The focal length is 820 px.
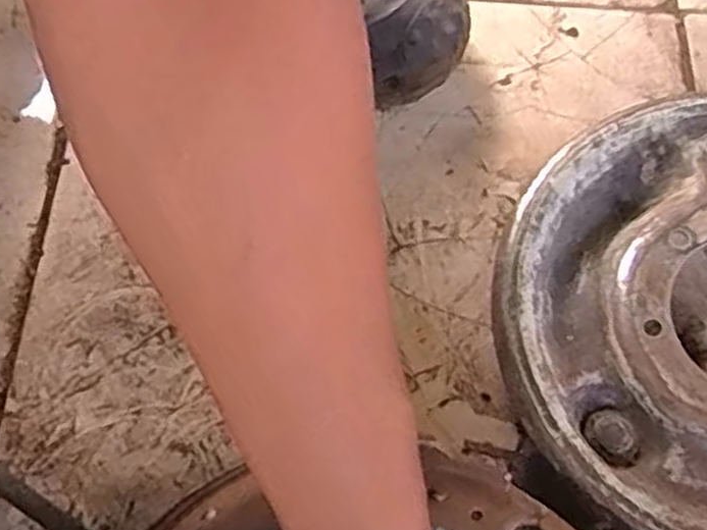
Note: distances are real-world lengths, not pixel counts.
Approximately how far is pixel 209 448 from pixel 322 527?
188mm

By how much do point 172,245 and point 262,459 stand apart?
0.076 meters

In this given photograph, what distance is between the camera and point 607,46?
571 millimetres

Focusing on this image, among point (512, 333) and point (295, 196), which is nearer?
point (295, 196)

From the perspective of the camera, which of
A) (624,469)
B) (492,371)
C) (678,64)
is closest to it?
(624,469)

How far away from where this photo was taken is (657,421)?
1.336 feet

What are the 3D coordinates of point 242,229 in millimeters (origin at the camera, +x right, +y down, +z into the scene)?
(-30, -9, 225)

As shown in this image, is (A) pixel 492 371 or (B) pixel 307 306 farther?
(A) pixel 492 371

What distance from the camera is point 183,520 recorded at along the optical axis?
344mm

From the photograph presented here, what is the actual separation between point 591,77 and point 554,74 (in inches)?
0.98

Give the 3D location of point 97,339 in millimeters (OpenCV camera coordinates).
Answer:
(-142, 42, 460)

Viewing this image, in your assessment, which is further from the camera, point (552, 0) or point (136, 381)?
point (552, 0)

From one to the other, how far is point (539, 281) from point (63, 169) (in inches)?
11.60

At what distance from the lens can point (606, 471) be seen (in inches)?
15.01

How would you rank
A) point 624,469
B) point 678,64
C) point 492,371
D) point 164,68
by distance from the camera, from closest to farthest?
point 164,68 < point 624,469 < point 492,371 < point 678,64

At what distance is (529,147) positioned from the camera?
523mm

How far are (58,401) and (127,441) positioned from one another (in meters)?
0.045

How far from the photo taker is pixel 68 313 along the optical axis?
1.535ft

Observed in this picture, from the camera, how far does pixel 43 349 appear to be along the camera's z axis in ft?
1.500

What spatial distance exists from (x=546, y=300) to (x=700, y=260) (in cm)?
11.7

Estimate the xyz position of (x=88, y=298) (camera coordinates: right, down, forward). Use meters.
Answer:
(-0.151, 0.019, 0.473)

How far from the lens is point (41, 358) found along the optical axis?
0.455m

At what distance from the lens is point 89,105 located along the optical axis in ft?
0.735
